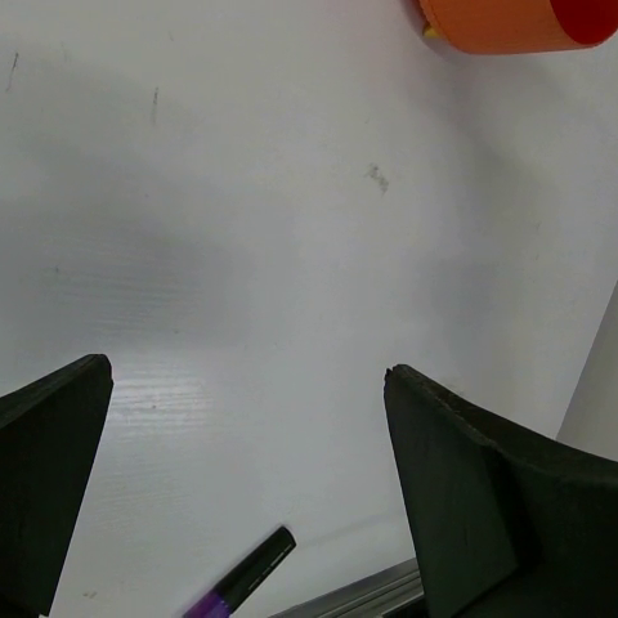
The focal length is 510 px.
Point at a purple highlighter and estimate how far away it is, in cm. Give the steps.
Position in the image: (258, 565)
Edge pixels: (232, 569), (253, 591)
Size in pixels = sqrt((253 - 232)^2 + (591 - 569)^2) = 30 px
Actual size: about 2.4 cm
Depth = focal length * actual size / size in pixels = 510 * 2.4 / 30 = 40.8 cm
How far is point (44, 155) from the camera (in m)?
0.227
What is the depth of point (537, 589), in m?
0.069
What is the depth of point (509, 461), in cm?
7.5
